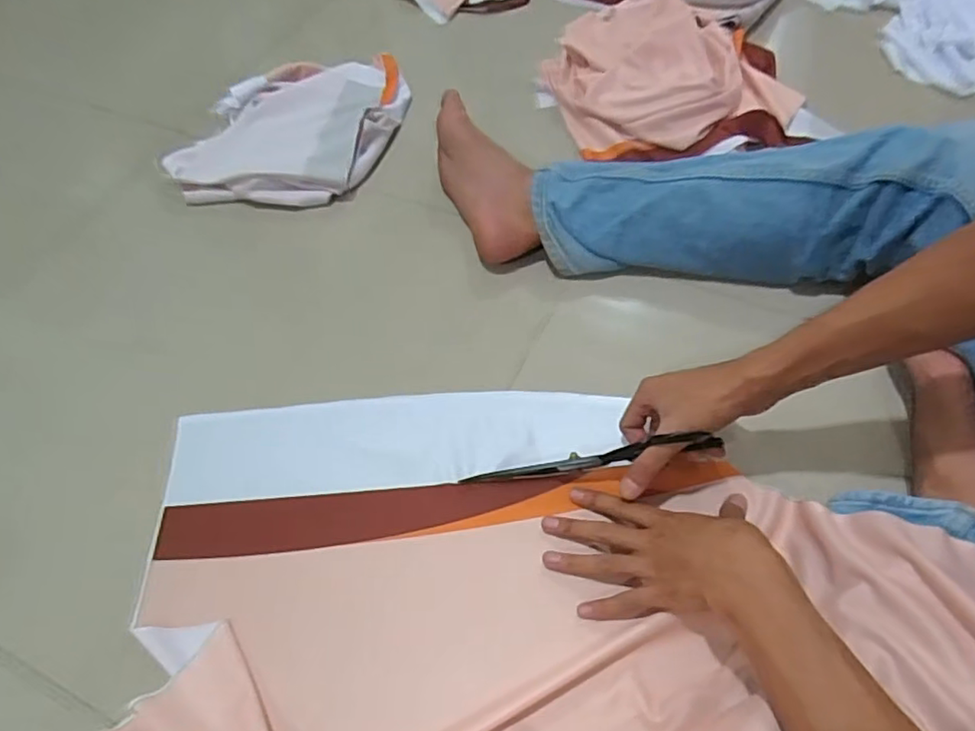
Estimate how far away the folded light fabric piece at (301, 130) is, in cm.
80.6
